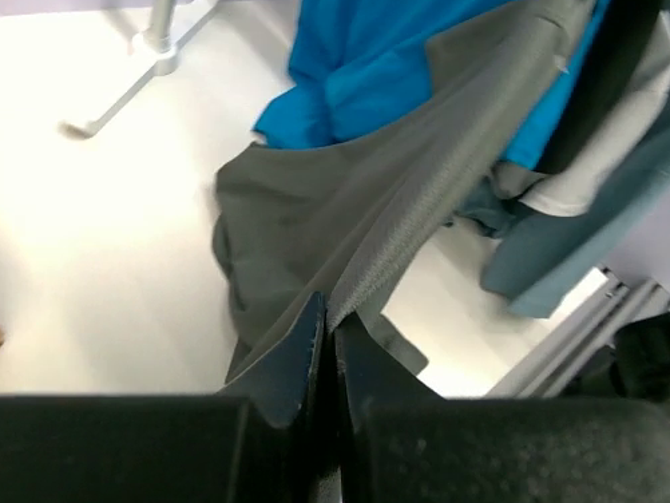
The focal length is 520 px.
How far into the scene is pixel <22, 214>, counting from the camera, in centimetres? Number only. 49.0
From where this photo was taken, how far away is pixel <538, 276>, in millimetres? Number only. 596
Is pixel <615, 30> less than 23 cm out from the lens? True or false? false
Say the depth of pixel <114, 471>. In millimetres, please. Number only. 32
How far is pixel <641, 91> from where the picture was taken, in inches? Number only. 18.3
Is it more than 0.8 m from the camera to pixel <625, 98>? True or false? false
